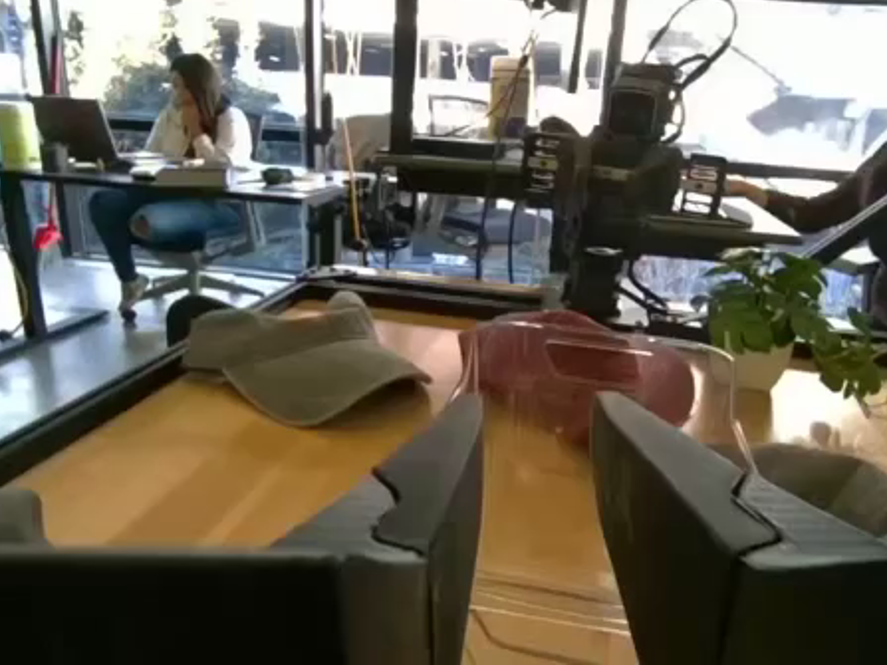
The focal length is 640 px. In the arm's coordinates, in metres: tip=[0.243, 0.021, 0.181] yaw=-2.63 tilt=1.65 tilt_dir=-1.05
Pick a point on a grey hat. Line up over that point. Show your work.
Grey hat: pixel (306, 366)
Spot straight below the gripper: below the picture
Gap right in the picture ~ -0.146 m
Gap up in the picture ~ 0.395 m
Picture right, in the arm's axes = (cos(yaw), sin(yaw)) = (cos(-2.63), sin(-2.63)) = (-0.872, -0.490)
Picture up, in the arm's axes = (-sin(yaw), cos(yaw)) = (0.490, -0.872)
Move = gap right * picture right + gap up * picture up = -0.146 * (-0.872, -0.490) + 0.395 * (0.490, -0.872) = (0.321, -0.273) m
Target = tip + move = (0.243, 0.021) + (0.321, -0.273) = (0.564, -0.252) m
Distance to move = sqrt(0.321**2 + (-0.273)**2) = 0.421 m
Lined up to begin with (within 0.02 m)? 0.421 >= 0.02, so no
